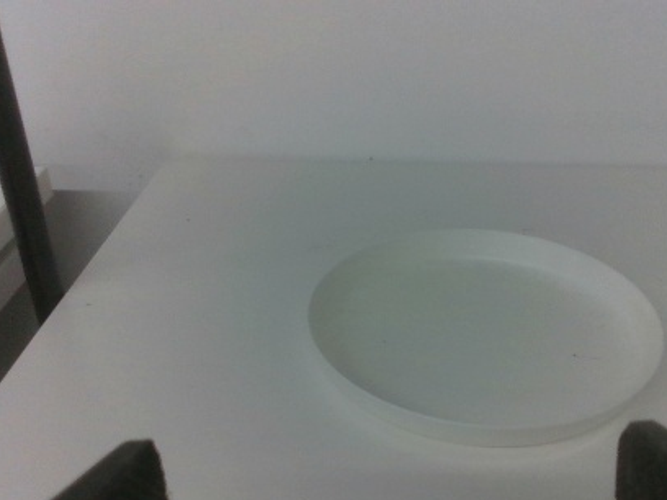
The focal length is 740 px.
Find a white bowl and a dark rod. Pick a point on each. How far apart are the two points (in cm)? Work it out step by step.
White bowl: pixel (489, 337), depth ≈ 40.3 cm
Dark rod: pixel (17, 195), depth ≈ 41.1 cm
Difference across the image ≈ 27.2 cm
Depth difference = 41.1 - 40.3 = 0.8 cm
Straight-line distance = sqrt(difference across the image^2 + depth difference^2) = sqrt(27.2^2 + 0.8^2) = 27.2 cm
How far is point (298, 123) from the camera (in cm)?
61.2
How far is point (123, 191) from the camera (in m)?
0.658
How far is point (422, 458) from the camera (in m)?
0.327
